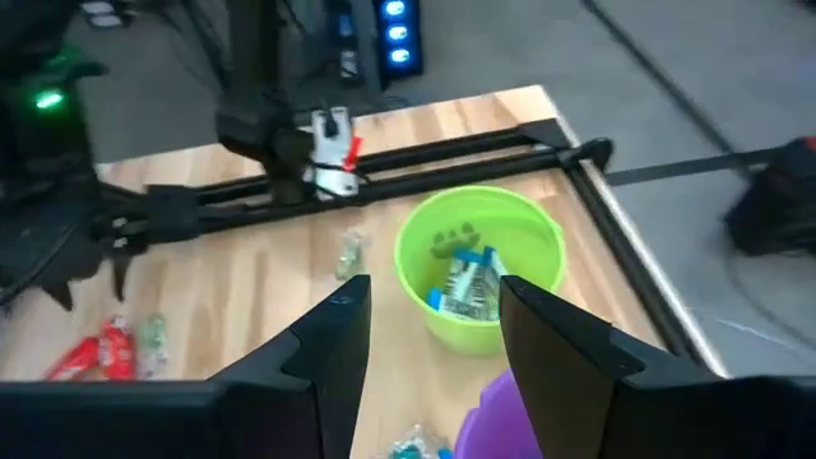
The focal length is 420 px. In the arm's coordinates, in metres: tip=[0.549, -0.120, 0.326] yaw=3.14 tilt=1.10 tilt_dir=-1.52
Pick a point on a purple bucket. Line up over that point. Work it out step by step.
Purple bucket: pixel (510, 427)
Going straight down, the gripper lands: below the picture
Error right in the picture ≈ 0.047 m
Error up in the picture ≈ 0.041 m
Picture right, in the arm's axes = (cos(yaw), sin(yaw)) = (cos(3.14), sin(3.14)) = (-1.000, 0.002)
Picture up, in the arm's axes = (-sin(yaw), cos(yaw)) = (-0.002, -1.000)
Move = error right × picture right + error up × picture up = 0.047 × (-1.000, 0.002) + 0.041 × (-0.002, -1.000) = (-0.047, -0.041) m
Goal = tip + move = (0.549, -0.120) + (-0.047, -0.041) = (0.502, -0.161) m
Length of the move = √((-0.047)² + (-0.041)²) = 0.062 m
Lined up to begin with (within 0.02 m)? 0.062 ≥ 0.02, so no
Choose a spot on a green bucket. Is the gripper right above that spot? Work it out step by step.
Green bucket: pixel (478, 260)
Going straight down, the gripper lands: below the picture
Error right in the picture ≈ 0.042 m
Error up in the picture ≈ 0.213 m
Picture right, in the arm's axes = (cos(yaw), sin(yaw)) = (cos(3.14), sin(3.14)) = (-1.000, 0.002)
Picture up, in the arm's axes = (-sin(yaw), cos(yaw)) = (-0.002, -1.000)
Move = error right × picture right + error up × picture up = 0.042 × (-1.000, 0.002) + 0.213 × (-0.002, -1.000) = (-0.042, -0.213) m
Goal = tip + move = (0.549, -0.120) + (-0.042, -0.213) = (0.507, -0.333) m
Length of the move = √((-0.042)² + (-0.213)²) = 0.217 m
Lined up (within 0.02 m)? 0.217 ≥ 0.02, so no
